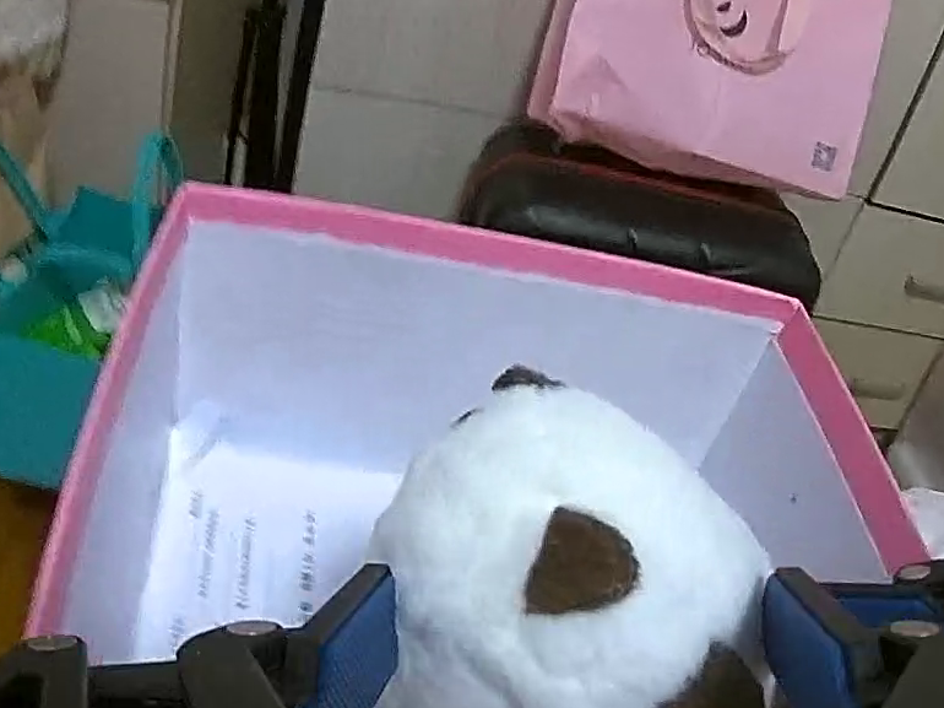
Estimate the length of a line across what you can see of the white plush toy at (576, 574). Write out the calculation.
Real size ≈ 6.2 cm
Opposite edges: (394, 575), (768, 574)
Size in the image = √((768 − 394)² + (575 − 574)²) = 374 px
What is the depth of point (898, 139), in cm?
106.2
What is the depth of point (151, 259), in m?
0.217
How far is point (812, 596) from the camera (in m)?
0.134
